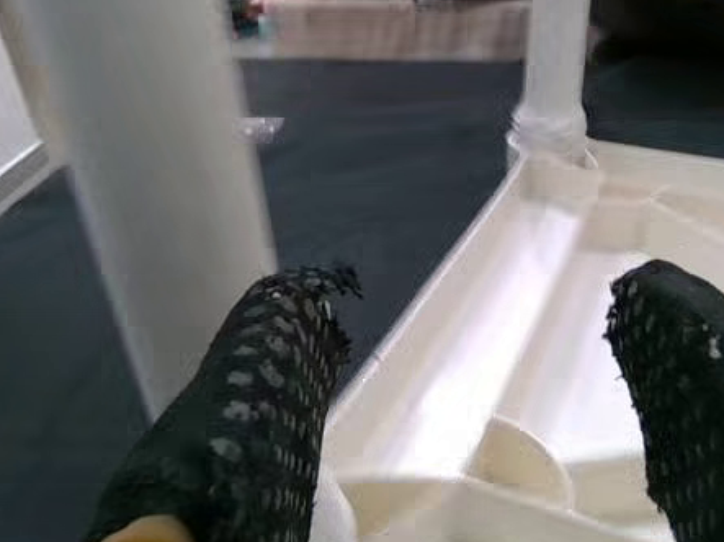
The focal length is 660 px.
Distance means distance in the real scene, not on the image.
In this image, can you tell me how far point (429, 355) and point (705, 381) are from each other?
0.620ft

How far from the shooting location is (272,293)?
3.50 inches

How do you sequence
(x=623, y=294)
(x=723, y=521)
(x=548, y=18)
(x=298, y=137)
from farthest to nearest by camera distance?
(x=298, y=137) > (x=548, y=18) > (x=623, y=294) > (x=723, y=521)

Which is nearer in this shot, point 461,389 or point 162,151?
point 162,151

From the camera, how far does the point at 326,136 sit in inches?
20.53

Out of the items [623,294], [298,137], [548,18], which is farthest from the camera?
[298,137]

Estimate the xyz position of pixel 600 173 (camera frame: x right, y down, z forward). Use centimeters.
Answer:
(13.2, -5.4, 35.1)

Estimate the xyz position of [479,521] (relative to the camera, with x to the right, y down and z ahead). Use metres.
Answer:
(0.035, 0.073, 0.193)

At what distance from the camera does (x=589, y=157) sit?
1.232 feet

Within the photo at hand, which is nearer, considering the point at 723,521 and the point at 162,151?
the point at 723,521

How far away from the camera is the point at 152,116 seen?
0.107 metres

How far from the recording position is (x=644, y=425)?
0.081 metres

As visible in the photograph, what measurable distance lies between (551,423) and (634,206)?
15.8 cm

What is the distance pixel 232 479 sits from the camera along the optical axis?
0.064m

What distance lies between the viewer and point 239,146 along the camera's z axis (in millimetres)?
117

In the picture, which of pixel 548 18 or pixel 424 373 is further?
pixel 548 18

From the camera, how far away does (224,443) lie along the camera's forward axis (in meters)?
0.065

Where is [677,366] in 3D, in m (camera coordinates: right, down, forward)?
(0.038, 0.011, 0.076)

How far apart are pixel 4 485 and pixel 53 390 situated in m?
0.049

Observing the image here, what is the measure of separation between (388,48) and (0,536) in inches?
31.79

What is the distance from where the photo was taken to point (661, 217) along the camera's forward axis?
0.330 meters

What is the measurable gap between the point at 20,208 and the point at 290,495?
0.423m
